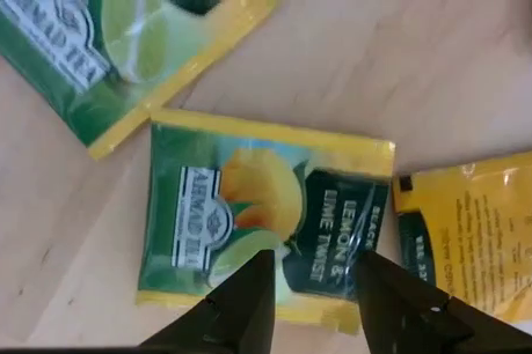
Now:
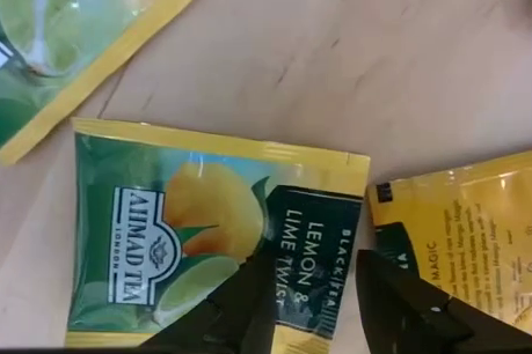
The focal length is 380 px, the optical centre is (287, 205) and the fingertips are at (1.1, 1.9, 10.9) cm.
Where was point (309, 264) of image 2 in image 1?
[345, 239]
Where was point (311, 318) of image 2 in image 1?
[345, 288]
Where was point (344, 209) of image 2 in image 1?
[374, 189]
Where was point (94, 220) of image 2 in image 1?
[163, 195]
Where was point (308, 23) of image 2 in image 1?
[350, 46]
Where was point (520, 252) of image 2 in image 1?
[520, 238]
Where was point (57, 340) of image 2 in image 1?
[129, 302]
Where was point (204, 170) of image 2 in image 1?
[255, 153]
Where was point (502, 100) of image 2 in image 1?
[507, 109]
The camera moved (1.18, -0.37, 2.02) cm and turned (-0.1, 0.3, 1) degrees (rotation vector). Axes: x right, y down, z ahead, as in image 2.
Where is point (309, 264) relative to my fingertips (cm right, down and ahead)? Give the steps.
Same point in image 1: (345, 239)
Lens distortion: small
Corrected for the turn = (345, 239) rotated by (0.1, -0.3, -1) degrees = (344, 237)
Parallax in x = 344 - 309 = 35 px
Pixels from centre = 344 - 287 = 57 px
Depth = (focal length · move right - pixels from centre · move ahead) / parallax = (380 · 1.18 - 57 · 2.02) / 35 = (448.4 - 115.14) / 35 = 333.26 / 35 = 9.5 cm
Right of the camera = (x - centre x) · depth / focal length = (309 - 287) · 9.5 / 380 = 0.6 cm
Down from the camera = (y - centre y) · depth / focal length = (264 - 205) · 9.5 / 380 = 1.5 cm
Offset = (right, down, depth) - fingertips = (0.6, 1.5, 9.5) - (1.1, 1.9, 10.9) = (-0.5, -0.4, -1.4) cm
Would the fingertips close on that exact spot? yes
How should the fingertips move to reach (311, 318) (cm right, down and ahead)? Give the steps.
Same point in image 1: (345, 288)
Lens distortion: small
Corrected for the turn = (345, 288) rotated by (0.1, -0.3, -1) degrees = (344, 286)
Parallax in x = 344 - 311 = 33 px
Pixels from centre = 344 - 287 = 57 px
Depth = (focal length · move right - pixels from centre · move ahead) / parallax = (380 · 1.18 - 57 · 2.02) / 33 = (448.4 - 115.14) / 33 = 333.26 / 33 = 10.1 cm
Right of the camera = (x - centre x) · depth / focal length = (311 - 287) · 10.1 / 380 = 0.6 cm
Down from the camera = (y - centre y) · depth / focal length = (318 - 205) · 10.1 / 380 = 3.0 cm
Offset = (right, down, depth) - fingertips = (0.6, 3.0, 10.1) - (1.1, 1.9, 10.9) = (-0.5, 1.1, -0.8) cm
Would the fingertips close on that exact spot? yes
